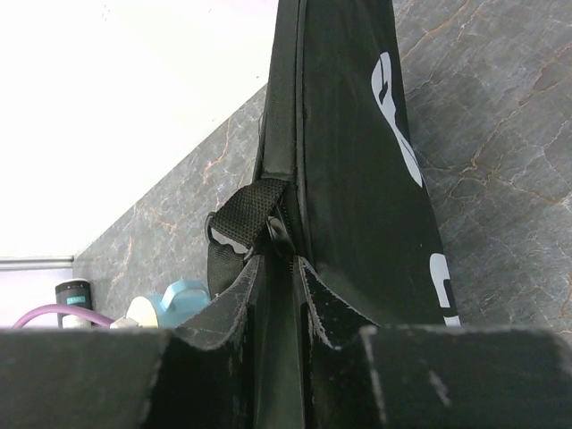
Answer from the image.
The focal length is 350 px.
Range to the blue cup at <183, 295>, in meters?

Depth: 0.416 meters.

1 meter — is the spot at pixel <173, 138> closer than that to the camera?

yes

